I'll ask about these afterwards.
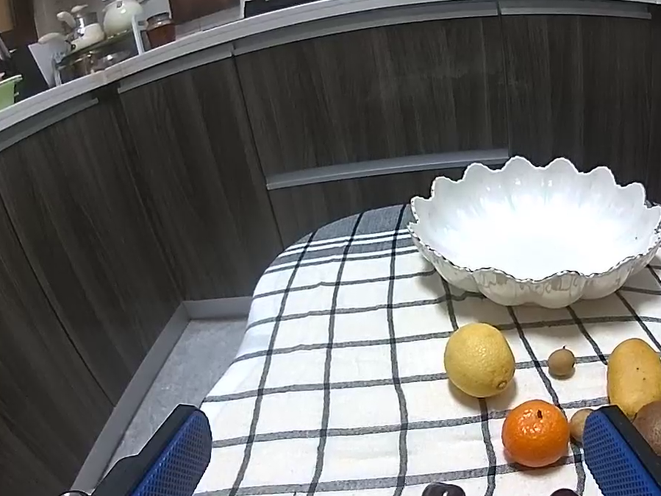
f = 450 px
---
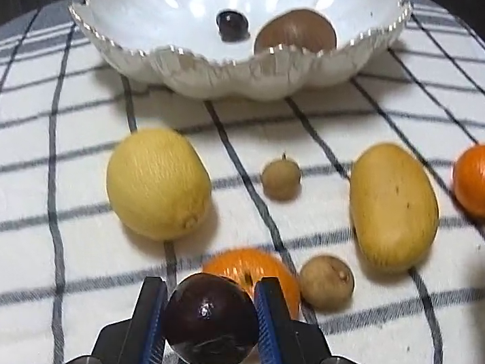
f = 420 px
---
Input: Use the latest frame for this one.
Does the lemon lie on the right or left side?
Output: left
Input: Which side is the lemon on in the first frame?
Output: right
